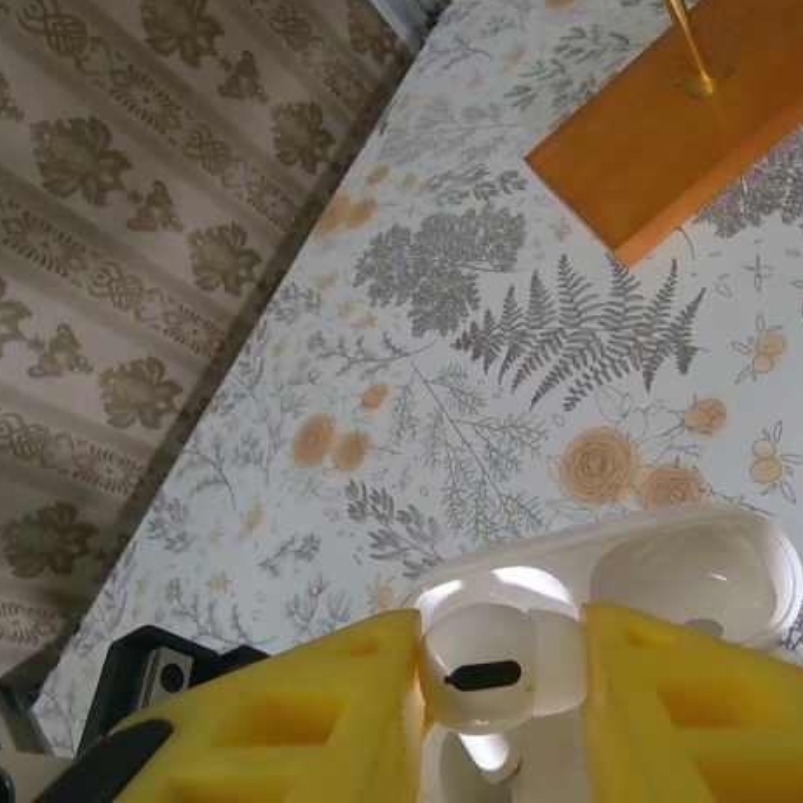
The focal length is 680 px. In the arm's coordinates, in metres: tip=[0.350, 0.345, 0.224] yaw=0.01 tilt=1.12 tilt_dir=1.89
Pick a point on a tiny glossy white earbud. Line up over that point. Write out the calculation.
Tiny glossy white earbud: at (486, 655)
Where the gripper would land: (503, 643)
Offset right in the picture ≈ 0.002 m
Offset up in the picture ≈ -0.003 m
Picture right, in the arm's axes = (cos(yaw), sin(yaw)) = (cos(0.01), sin(0.01)) = (1.000, 0.010)
Picture up, in the arm's axes = (-sin(yaw), cos(yaw)) = (-0.010, 1.000)
Move = offset right × picture right + offset up × picture up = 0.002 × (1.000, 0.010) + (-0.003) × (-0.010, 1.000) = (0.002, -0.003) m
Target = tip + move = (0.350, 0.345) + (0.002, -0.003) = (0.352, 0.342) m
Length of the move = √(0.002² + (-0.003)²) = 0.004 m
Lined up before the move (within 0.02 m)? 0.004 < 0.02, so yes
